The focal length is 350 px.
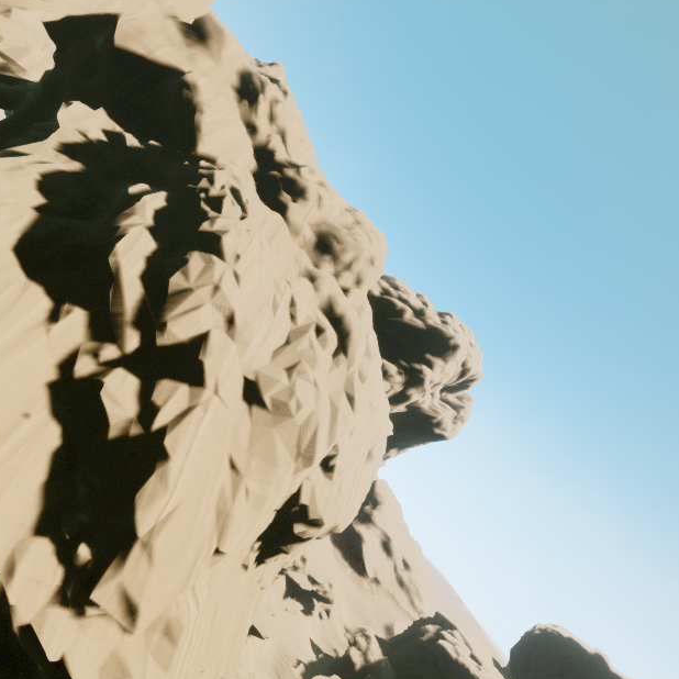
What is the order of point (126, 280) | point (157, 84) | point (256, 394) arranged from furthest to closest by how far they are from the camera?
point (157, 84)
point (256, 394)
point (126, 280)

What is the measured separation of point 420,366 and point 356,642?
133 ft

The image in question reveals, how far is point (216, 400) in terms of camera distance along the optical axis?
1407 cm

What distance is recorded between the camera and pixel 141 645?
30.7 ft

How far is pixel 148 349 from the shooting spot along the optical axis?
45.1ft

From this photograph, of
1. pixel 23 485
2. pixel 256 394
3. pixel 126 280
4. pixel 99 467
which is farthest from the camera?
pixel 256 394

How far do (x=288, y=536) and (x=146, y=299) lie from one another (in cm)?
1356

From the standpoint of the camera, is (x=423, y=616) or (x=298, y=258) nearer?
(x=298, y=258)

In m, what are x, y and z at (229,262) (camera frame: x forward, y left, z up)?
(16.17, 5.04, 3.55)

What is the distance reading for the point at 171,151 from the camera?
21.9m

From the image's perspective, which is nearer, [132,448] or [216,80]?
[132,448]

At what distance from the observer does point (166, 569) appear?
406 inches

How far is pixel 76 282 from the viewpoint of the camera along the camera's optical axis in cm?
1304

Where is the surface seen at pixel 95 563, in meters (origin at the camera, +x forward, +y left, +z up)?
(9.67, 6.64, -6.08)

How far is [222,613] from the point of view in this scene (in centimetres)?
1566

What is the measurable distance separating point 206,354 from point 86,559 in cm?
715

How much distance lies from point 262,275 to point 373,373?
8799 mm

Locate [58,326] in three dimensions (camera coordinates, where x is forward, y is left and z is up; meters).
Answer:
(11.99, 9.45, 0.43)

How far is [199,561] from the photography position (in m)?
11.2

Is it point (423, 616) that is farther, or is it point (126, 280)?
point (423, 616)

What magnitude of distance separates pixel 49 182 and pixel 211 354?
954 cm

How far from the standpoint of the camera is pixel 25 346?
36.7 feet

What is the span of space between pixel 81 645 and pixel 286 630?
55.0m
